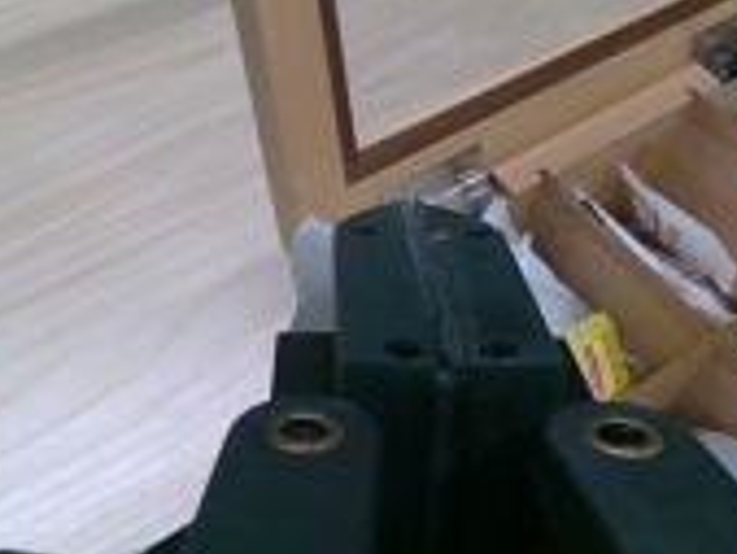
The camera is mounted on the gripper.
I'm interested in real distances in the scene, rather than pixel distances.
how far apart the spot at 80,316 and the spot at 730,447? Somewhere around 21.6 centimeters.
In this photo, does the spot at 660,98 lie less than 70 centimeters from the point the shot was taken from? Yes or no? Yes
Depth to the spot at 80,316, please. It's about 33.5 centimeters away.
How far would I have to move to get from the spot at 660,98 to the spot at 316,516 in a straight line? They're about 28.3 centimeters apart.
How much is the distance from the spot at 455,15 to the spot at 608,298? It's about 9.5 centimeters.
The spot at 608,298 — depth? The depth is 28.7 centimeters.
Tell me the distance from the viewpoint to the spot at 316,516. It's 6.5 centimeters away.
